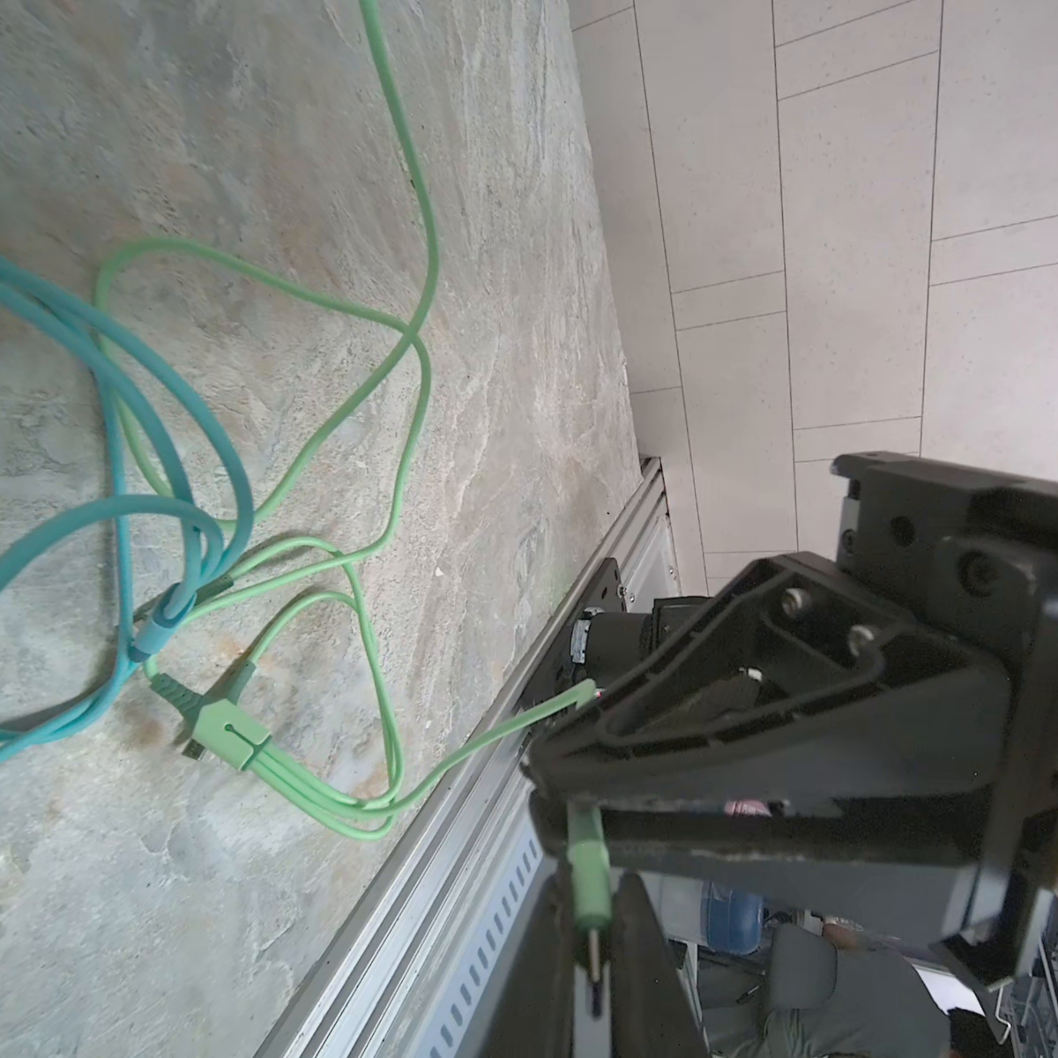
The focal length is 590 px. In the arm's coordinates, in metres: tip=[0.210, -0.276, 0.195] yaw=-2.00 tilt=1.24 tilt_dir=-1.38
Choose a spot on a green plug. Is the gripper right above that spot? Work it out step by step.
Green plug: pixel (589, 860)
Where the gripper would land: (1, 780)
Error right in the picture ≈ -0.006 m (measured parallel to the ground, though from here the point appears right of the landing spot)
Error up in the picture ≈ 0.006 m (measured parallel to the ground, though from here the point appears below the landing spot)
Picture right, in the arm's axes = (cos(yaw), sin(yaw)) = (cos(-2.00), sin(-2.00)) = (-0.416, -0.909)
Picture up, in the arm's axes = (-sin(yaw), cos(yaw)) = (0.909, -0.416)
Move = error right × picture right + error up × picture up = -0.006 × (-0.416, -0.909) + 0.006 × (0.909, -0.416) = (0.008, 0.003) m
Goal = tip + move = (0.210, -0.276) + (0.008, 0.003) = (0.218, -0.273) m
Distance to move = √(0.008² + 0.003²) = 0.009 m
Lined up (within 0.02 m)? 0.009 < 0.02, so yes
